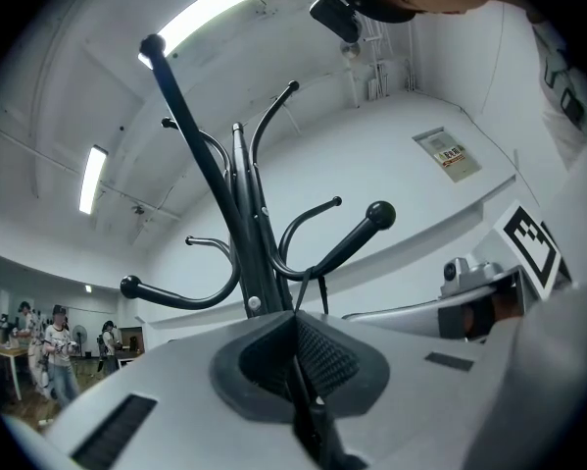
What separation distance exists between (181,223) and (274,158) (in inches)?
69.32

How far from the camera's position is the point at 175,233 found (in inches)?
79.55

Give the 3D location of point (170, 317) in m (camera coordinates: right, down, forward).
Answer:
(-1.733, 1.144, 1.541)

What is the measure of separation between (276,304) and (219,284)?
146.4 cm

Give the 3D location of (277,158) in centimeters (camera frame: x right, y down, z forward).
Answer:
(-16.8, -83.3, 150.9)

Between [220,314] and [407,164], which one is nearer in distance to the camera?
[407,164]

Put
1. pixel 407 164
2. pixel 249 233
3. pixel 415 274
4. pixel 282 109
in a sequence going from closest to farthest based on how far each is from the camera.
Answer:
pixel 249 233
pixel 415 274
pixel 407 164
pixel 282 109

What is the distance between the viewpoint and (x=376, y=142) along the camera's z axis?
1.102 metres

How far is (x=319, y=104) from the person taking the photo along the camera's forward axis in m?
1.311

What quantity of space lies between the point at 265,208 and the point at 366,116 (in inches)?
70.92

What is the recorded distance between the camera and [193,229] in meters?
1.808

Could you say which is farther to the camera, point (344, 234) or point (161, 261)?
point (161, 261)

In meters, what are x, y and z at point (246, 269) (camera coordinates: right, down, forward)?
(-0.043, 0.031, 0.129)

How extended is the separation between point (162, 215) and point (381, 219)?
9.370 ft

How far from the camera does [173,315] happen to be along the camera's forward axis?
4.963ft

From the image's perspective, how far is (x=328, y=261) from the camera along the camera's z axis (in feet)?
0.397

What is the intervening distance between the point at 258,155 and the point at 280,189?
2.344 ft

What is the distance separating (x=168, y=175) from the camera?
162.1cm

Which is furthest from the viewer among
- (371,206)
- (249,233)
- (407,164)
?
(407,164)

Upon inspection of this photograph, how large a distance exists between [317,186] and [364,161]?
44.7cm

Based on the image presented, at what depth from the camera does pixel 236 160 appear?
217 mm

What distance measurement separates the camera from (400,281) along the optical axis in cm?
86.6

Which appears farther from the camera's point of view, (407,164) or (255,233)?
(407,164)
